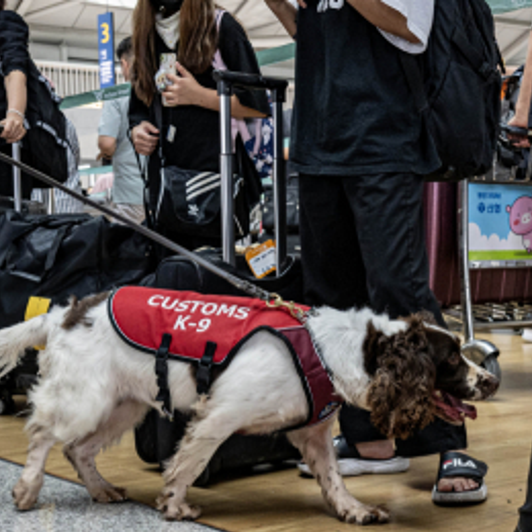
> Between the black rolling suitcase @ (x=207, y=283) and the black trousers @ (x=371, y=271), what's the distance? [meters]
0.41
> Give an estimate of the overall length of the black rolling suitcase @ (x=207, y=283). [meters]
0.89
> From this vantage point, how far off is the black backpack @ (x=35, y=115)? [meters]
4.50
